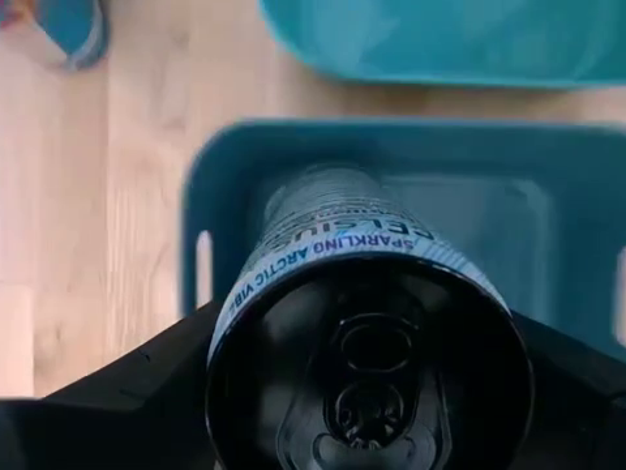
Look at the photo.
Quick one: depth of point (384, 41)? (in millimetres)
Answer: Maybe 244 millimetres.
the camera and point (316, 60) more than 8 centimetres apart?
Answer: yes
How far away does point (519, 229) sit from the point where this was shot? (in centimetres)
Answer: About 24.1 centimetres from the camera.
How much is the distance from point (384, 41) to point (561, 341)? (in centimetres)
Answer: It comes to 21.4 centimetres.
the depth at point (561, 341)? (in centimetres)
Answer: It's roughly 7.4 centimetres from the lens.
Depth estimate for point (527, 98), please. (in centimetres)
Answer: It's roughly 24.6 centimetres from the lens.
